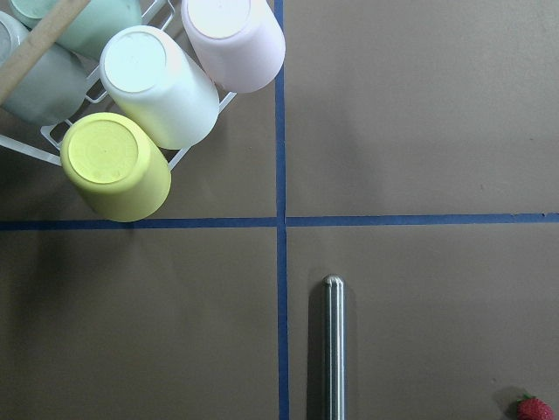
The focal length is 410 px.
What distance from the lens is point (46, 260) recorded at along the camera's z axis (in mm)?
418

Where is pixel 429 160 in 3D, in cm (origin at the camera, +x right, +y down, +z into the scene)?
(15.3, -5.3, 41.7)

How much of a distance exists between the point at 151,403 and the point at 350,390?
197 mm

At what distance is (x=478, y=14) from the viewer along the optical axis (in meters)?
0.429

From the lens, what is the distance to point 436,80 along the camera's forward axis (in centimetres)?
42.4

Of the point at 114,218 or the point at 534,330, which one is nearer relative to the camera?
the point at 114,218

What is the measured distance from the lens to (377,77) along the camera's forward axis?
42.6cm

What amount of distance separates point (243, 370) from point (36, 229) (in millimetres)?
258

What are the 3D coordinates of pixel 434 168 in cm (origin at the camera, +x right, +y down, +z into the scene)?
(15.8, -4.5, 41.6)

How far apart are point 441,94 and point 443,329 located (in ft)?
0.786

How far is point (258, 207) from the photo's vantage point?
0.417 metres

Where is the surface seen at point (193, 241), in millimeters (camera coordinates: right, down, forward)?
(-89, 29, 416)

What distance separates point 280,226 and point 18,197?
277 mm

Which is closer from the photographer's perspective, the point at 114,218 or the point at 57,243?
the point at 114,218

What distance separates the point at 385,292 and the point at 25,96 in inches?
14.20

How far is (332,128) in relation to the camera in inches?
16.64

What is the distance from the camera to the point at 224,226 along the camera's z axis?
418 millimetres

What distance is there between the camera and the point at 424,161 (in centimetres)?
41.7

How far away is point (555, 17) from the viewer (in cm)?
42.6

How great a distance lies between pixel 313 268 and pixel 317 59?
0.218 m
